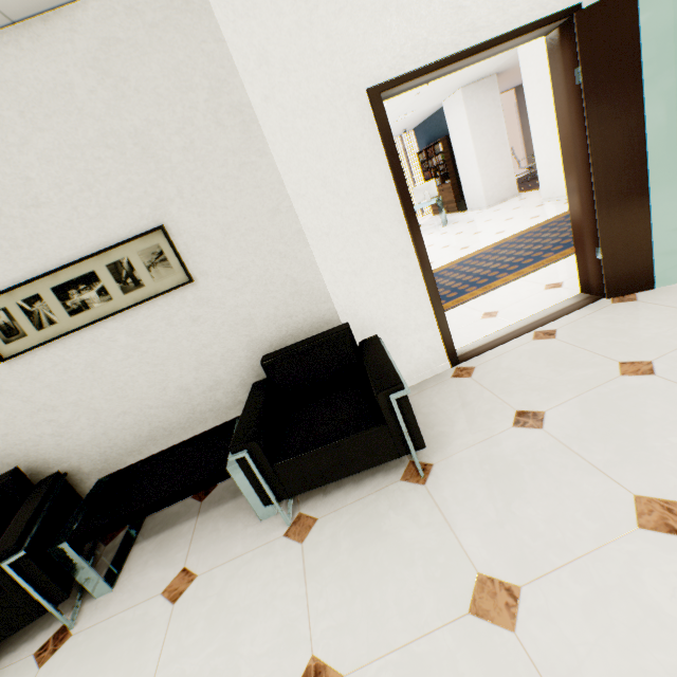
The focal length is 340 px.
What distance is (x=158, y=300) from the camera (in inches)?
91.2

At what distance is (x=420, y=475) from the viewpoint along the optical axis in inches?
76.7

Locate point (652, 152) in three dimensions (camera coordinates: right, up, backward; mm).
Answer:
(2472, 1463, -2668)

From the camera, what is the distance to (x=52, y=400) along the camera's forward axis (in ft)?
7.80

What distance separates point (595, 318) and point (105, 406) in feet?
12.5

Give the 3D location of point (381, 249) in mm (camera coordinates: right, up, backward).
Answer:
(316, 659, -2494)

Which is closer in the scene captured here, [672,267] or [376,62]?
[376,62]

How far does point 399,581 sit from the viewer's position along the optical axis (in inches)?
58.9

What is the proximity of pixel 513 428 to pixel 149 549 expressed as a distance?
2.49 m

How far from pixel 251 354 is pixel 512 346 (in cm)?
212

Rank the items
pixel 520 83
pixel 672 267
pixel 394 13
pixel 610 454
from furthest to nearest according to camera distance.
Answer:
pixel 520 83 → pixel 672 267 → pixel 394 13 → pixel 610 454

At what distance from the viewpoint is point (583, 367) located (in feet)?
7.45

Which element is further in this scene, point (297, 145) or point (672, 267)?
point (672, 267)

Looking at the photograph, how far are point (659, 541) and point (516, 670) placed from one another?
0.72 meters

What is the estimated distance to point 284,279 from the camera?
2430 mm

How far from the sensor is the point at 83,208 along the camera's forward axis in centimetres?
209

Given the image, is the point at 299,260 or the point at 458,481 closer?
the point at 458,481

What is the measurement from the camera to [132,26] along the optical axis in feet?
6.19

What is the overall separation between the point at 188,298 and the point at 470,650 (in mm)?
2343

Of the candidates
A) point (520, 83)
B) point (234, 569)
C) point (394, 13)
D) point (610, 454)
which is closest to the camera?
point (610, 454)

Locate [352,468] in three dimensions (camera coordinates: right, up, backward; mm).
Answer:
(81, -736, -1924)

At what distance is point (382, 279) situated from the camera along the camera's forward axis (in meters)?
2.56

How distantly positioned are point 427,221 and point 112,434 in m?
11.3
